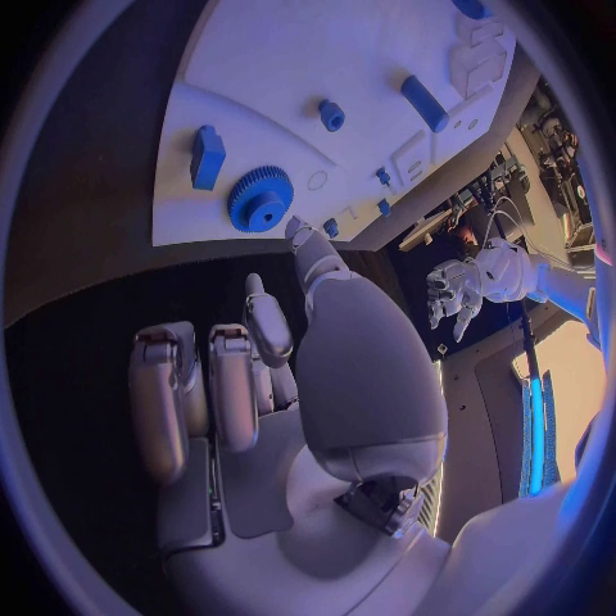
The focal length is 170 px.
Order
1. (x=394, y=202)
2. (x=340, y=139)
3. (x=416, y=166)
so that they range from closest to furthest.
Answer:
(x=340, y=139) < (x=416, y=166) < (x=394, y=202)

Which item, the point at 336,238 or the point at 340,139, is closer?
the point at 340,139

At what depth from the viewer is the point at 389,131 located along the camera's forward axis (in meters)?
0.129

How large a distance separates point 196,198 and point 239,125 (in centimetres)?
5.6

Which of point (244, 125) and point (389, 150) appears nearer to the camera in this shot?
point (244, 125)

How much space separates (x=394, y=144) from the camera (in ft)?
0.496

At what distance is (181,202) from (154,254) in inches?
2.44

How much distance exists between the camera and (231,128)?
7.9 centimetres

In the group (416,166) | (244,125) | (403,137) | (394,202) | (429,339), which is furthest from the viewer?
(429,339)

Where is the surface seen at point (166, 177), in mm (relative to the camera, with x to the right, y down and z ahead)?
(-89, -68, 79)

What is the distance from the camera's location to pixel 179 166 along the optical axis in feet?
0.260

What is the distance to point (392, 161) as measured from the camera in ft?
0.589

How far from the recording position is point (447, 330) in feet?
7.679

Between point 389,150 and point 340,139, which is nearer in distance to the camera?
point 340,139

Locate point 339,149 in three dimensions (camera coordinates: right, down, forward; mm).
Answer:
(32, -111, 126)

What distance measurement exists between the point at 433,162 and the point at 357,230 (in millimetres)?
194

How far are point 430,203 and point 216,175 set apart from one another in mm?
638

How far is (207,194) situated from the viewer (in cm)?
11.1

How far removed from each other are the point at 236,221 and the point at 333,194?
0.126 m

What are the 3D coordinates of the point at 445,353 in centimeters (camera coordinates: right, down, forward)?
(251.7, 64.7, 240.4)

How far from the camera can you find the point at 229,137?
0.084 m

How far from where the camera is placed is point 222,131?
0.078 meters

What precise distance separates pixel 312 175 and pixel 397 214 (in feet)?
1.193
